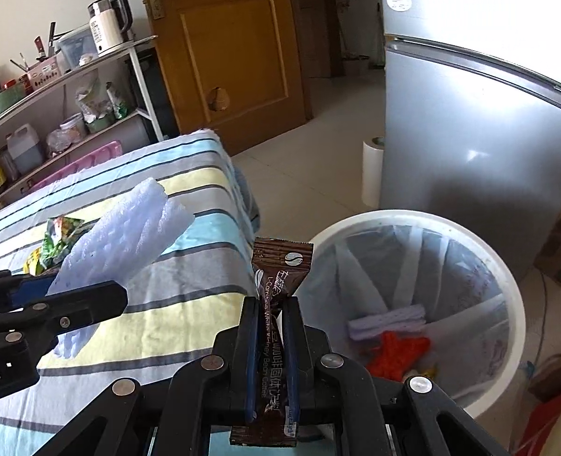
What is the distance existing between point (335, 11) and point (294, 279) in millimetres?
3150

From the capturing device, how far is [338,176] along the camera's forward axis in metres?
1.229

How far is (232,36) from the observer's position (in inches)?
44.75

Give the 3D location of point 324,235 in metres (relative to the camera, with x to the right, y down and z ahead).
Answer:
(0.047, 0.008, 0.302)

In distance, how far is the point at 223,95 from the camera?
127.9cm

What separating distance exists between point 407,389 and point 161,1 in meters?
1.365

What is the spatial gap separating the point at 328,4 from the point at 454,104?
8.531 ft

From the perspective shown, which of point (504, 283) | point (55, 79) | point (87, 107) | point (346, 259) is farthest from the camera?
point (87, 107)

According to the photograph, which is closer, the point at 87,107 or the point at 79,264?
the point at 79,264

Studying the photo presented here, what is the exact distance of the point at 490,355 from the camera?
20.4 cm

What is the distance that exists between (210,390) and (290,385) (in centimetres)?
2.2

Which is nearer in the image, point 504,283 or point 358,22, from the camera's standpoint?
point 504,283

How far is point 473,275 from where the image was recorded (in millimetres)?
271

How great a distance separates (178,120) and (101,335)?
1219 millimetres

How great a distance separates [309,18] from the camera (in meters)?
2.252

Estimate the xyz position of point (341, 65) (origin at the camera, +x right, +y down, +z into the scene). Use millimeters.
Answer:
(654, -1715, 2643)

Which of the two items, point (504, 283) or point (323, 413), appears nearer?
point (323, 413)

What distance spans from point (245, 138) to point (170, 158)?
113.1 centimetres

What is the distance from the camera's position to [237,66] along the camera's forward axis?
1.244m

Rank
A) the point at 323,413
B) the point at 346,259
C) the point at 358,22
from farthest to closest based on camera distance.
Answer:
the point at 358,22 → the point at 346,259 → the point at 323,413

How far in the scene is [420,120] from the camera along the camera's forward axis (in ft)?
1.815

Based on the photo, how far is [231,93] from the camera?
1301mm

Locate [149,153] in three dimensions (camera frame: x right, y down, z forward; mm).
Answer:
(-217, -126, 436)
